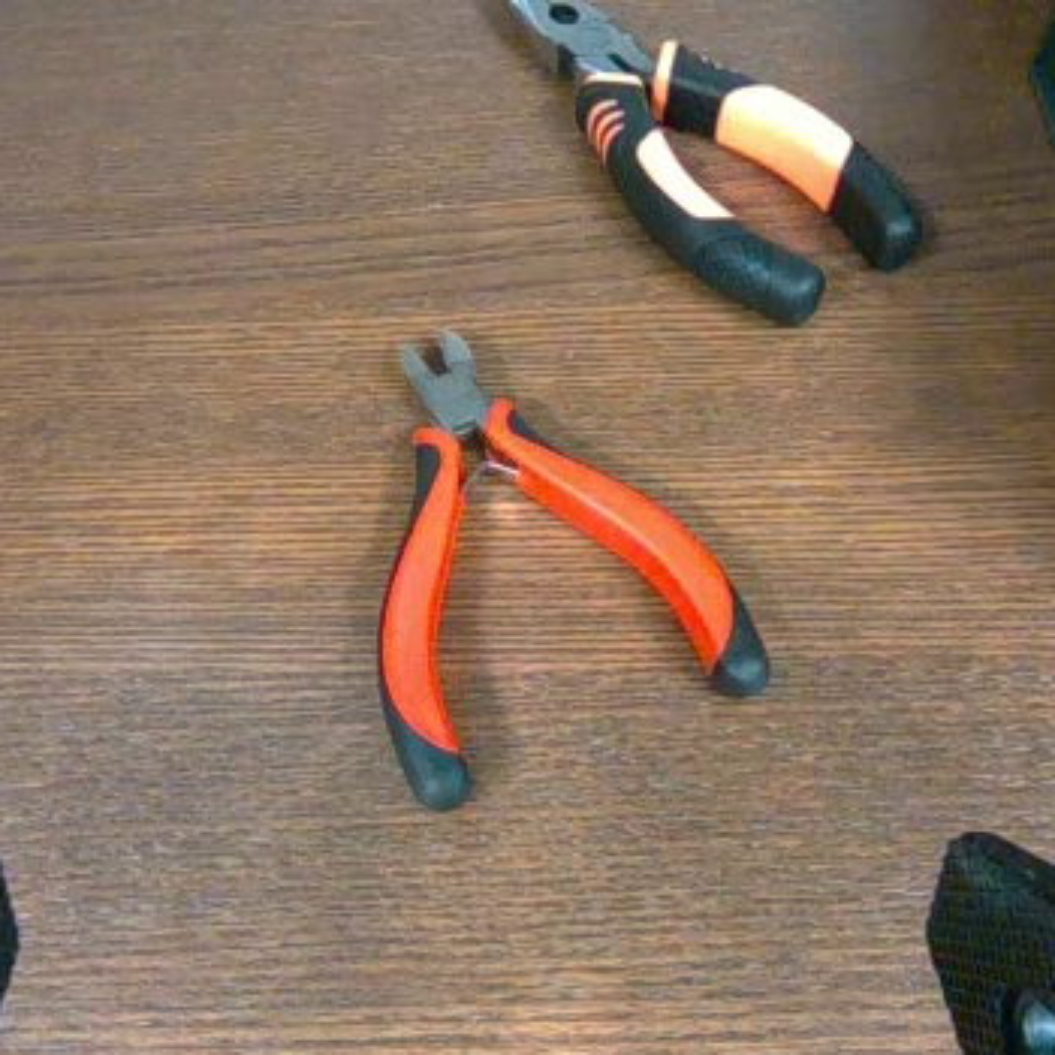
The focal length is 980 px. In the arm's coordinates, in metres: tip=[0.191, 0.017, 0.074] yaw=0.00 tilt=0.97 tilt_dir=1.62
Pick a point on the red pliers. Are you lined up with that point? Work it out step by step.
Red pliers: at (607, 510)
Where the gripper would land if it went straight down: (510, 979)
Gap right in the picture ~ 0.022 m
Gap up in the picture ~ 0.088 m
Picture right, in the arm's axes = (cos(yaw), sin(yaw)) = (cos(0.00), sin(0.00)) = (1.000, 0.000)
Picture up, in the arm's axes = (-sin(yaw), cos(yaw)) = (0.000, 1.000)
Move = gap right * picture right + gap up * picture up = 0.022 * (1.000, 0.000) + 0.088 * (0.000, 1.000) = (0.022, 0.088) m
New position = tip + move = (0.191, 0.017) + (0.022, 0.088) = (0.213, 0.105) m
Length of the move = sqrt(0.022**2 + 0.088**2) = 0.091 m
Lined up (within 0.02 m)? 0.091 >= 0.02, so no
